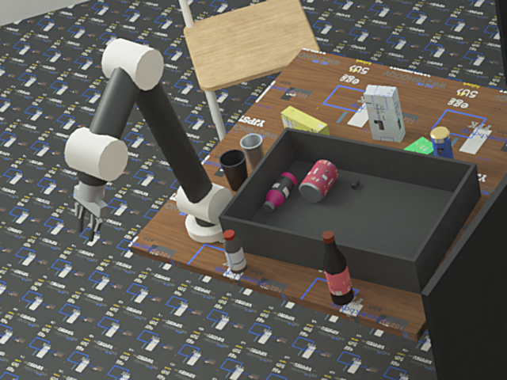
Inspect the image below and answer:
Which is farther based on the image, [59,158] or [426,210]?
[59,158]

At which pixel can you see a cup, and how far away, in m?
(234, 168), 4.714 m

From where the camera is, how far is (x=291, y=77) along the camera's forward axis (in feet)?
16.892

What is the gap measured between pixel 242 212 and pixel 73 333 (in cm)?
122.9

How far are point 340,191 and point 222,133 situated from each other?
1267mm

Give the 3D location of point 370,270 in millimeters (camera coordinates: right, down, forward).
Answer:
(309, 213, 4359)

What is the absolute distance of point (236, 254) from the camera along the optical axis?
176.28 inches

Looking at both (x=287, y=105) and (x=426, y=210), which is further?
(x=287, y=105)

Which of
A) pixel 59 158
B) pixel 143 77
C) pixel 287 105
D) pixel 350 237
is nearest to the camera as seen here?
pixel 143 77

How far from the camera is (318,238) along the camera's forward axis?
14.388ft

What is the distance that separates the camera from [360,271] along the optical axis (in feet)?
14.374

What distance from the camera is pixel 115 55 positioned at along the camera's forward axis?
419.2 centimetres

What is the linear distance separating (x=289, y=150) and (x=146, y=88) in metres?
0.717

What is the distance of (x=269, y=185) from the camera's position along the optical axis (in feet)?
15.531

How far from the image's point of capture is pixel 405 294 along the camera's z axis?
433.4cm

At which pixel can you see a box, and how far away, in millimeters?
(384, 113), 4751 millimeters

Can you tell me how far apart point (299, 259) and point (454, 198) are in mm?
452

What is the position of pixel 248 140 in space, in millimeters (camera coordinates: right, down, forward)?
(-15, -145, 4817)

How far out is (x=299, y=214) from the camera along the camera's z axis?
15.262 ft
